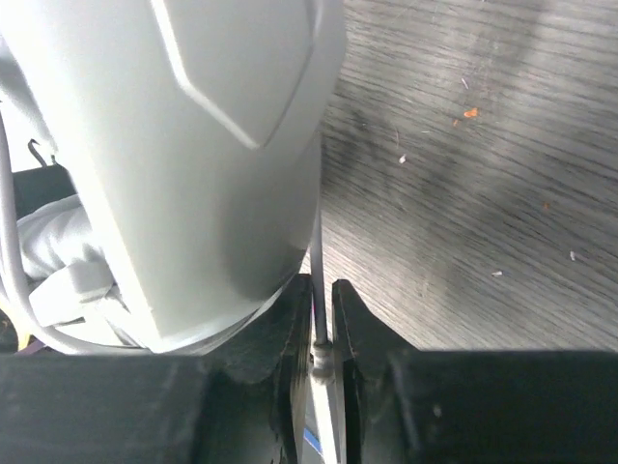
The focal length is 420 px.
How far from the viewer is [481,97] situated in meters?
0.116

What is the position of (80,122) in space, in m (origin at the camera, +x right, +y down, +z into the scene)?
(-0.030, -0.015, 0.057)

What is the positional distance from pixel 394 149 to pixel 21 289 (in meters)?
0.121

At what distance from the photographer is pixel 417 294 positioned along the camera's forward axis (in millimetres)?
158

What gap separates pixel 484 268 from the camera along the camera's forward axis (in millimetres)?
133

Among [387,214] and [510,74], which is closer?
[510,74]

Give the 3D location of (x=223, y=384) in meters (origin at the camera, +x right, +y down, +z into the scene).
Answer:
(-0.008, 0.015, 0.041)

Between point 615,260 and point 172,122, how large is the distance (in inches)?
4.31

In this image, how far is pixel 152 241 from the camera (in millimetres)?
74

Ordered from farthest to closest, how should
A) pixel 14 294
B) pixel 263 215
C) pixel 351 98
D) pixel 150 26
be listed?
pixel 351 98 → pixel 14 294 → pixel 263 215 → pixel 150 26

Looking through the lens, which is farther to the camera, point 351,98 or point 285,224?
point 351,98

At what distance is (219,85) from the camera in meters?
0.065

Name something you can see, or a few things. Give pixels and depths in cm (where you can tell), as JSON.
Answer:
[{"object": "thin white cord", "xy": [317, 261]}, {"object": "ear cup", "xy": [184, 145], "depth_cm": 6.7}]

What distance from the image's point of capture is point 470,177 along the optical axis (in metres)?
0.127

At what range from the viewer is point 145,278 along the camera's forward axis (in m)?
0.078

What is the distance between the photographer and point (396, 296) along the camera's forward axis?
0.547ft

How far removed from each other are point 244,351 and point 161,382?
0.164 feet
